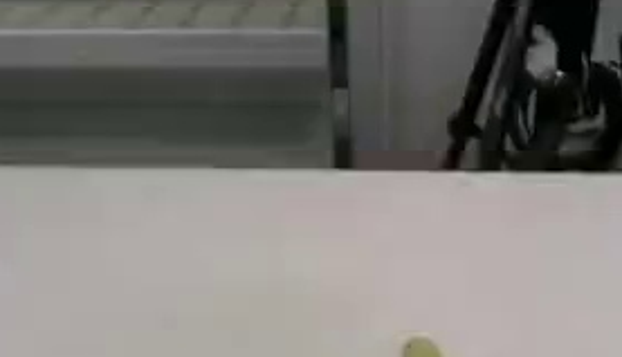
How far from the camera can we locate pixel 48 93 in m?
1.279

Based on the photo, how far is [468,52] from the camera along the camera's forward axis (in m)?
1.267

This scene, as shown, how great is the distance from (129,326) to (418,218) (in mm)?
129

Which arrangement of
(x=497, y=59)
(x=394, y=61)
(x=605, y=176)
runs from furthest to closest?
(x=394, y=61)
(x=497, y=59)
(x=605, y=176)

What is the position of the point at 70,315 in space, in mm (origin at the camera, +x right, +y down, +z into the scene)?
(-87, 51, 281)

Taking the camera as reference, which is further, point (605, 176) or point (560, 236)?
point (605, 176)

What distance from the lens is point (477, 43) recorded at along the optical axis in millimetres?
1260

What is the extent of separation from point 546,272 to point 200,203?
0.520 feet

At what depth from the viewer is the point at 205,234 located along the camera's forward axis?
1.063ft

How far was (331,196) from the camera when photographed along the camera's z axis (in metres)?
0.347

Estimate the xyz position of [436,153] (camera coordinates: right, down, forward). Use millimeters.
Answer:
(228, -43, 1334)

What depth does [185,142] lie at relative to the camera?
127.9 centimetres

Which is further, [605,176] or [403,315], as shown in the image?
[605,176]

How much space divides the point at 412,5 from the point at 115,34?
0.592 meters

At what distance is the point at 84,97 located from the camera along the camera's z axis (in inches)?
50.03

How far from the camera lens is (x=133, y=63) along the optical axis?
2.725ft

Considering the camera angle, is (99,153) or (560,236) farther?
(99,153)

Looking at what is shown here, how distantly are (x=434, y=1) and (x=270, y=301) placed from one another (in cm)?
106.1

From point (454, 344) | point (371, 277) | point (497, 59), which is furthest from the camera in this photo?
point (497, 59)

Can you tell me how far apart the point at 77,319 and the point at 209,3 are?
0.705 meters

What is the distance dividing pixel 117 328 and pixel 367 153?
1004 mm

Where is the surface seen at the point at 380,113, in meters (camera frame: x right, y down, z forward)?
(0.120, -0.107, 1.263)

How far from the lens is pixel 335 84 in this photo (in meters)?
0.723
